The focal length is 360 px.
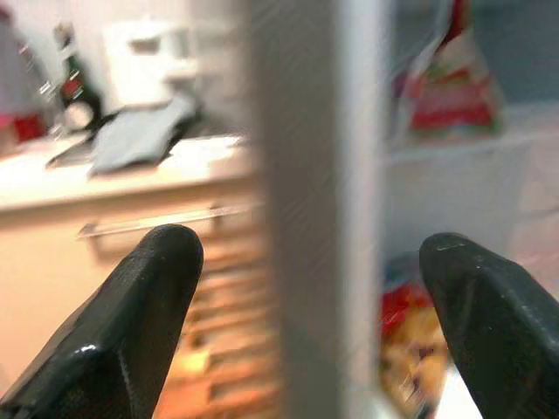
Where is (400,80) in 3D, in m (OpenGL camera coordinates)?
(0.080, 0.088, -0.241)

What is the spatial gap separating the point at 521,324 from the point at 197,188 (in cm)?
49.8

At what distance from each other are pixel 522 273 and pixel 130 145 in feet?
1.68

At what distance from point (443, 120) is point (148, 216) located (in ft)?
1.42

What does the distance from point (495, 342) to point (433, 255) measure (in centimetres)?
2.8

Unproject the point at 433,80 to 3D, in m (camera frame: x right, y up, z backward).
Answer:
(0.099, 0.085, -0.231)

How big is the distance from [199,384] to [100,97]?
2.593 ft

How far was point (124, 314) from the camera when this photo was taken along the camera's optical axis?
62 mm

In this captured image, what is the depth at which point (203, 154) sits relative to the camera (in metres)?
0.51

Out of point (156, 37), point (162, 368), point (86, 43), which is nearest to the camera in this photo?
point (162, 368)

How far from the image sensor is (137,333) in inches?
2.52

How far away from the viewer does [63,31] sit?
2.801 feet

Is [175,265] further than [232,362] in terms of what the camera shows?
No

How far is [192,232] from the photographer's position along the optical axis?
0.329 ft

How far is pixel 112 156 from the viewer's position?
0.49 m

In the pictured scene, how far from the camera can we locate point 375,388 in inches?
10.57

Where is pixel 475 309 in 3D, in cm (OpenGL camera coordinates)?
(4.1, -2.1, -7.5)

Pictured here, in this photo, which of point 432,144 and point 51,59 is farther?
point 51,59

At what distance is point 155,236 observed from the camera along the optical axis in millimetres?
89

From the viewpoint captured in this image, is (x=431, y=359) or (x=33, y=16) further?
(x=33, y=16)

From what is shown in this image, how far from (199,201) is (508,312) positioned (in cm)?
50.3

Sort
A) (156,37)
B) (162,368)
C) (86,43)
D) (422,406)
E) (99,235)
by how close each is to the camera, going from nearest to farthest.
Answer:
(162,368) < (422,406) < (99,235) < (156,37) < (86,43)

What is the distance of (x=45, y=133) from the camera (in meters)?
0.84
